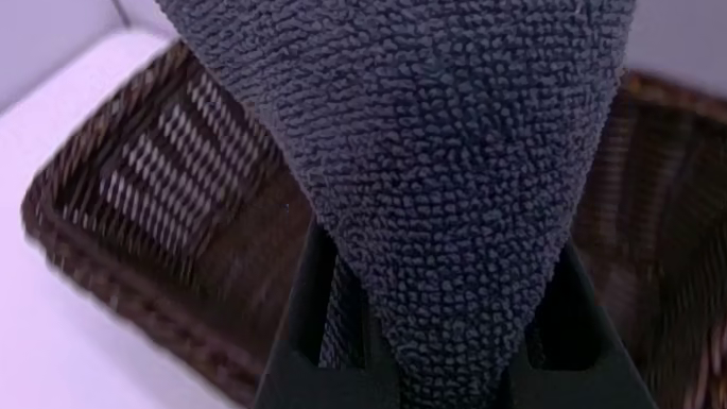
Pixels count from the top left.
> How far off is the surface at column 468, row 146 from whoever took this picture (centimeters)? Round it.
Its depth is about 7 centimeters.
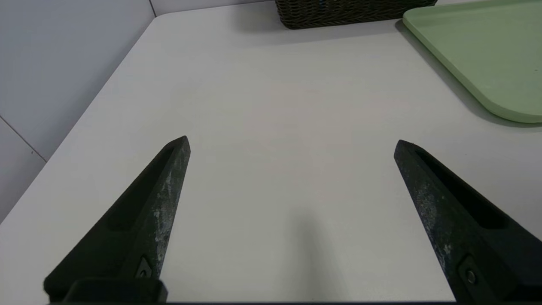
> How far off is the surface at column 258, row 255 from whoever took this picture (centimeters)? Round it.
Its depth is about 18 centimeters.
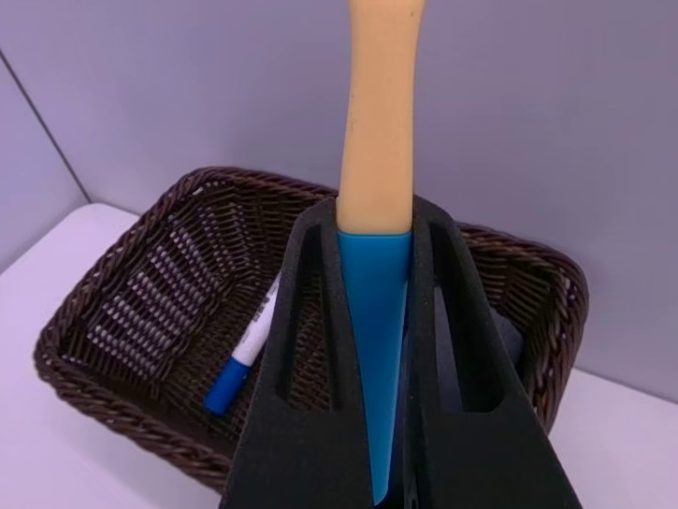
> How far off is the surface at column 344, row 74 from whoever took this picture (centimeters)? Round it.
Its depth is about 33 centimeters.
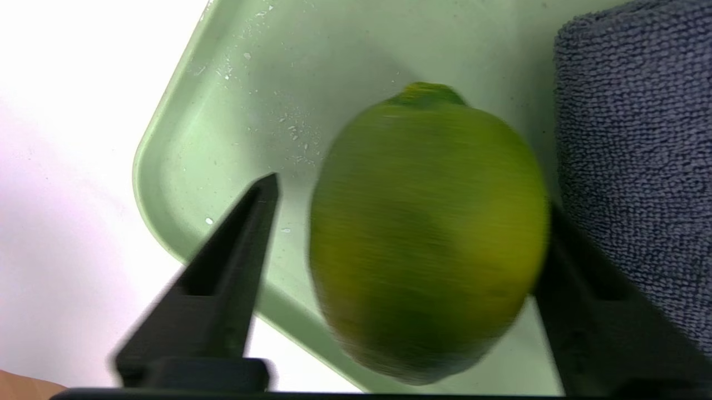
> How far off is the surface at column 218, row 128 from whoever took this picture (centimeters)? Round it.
Its depth is about 13 centimeters.
